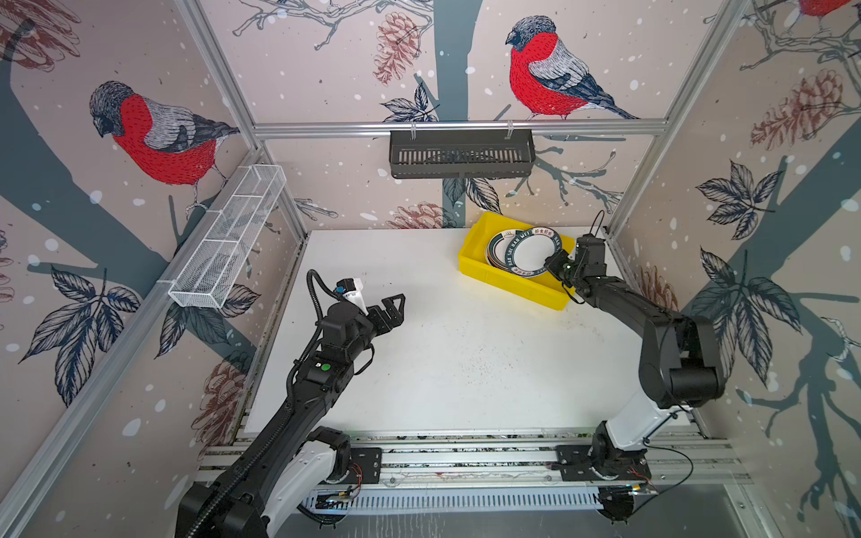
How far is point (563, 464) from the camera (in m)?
0.739
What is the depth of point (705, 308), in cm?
82.9
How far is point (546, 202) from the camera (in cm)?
121.5
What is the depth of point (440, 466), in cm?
75.8
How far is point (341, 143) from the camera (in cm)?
104.5
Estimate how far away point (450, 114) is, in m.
0.972
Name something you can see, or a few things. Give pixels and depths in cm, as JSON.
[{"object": "aluminium mounting rail", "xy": [429, 461], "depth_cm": 76.3}, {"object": "left black corrugated cable", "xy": [270, 433], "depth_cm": 47.1}, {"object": "white wire mesh shelf", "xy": [202, 271], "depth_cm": 72.7}]
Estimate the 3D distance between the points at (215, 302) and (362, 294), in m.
0.286
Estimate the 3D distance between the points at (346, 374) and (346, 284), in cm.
19.4
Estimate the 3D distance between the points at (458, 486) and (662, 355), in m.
0.520
